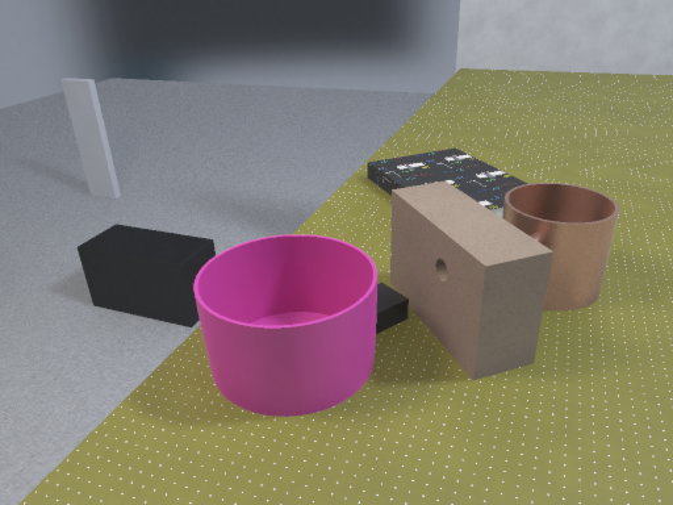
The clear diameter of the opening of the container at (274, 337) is 121 mm.
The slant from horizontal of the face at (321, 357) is 89 deg.
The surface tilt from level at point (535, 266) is 90 deg.
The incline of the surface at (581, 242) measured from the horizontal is 90 deg.
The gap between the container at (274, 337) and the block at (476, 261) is 49 mm.
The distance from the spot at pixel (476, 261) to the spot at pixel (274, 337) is 137 mm.
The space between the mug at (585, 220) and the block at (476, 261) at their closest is 11 mm.
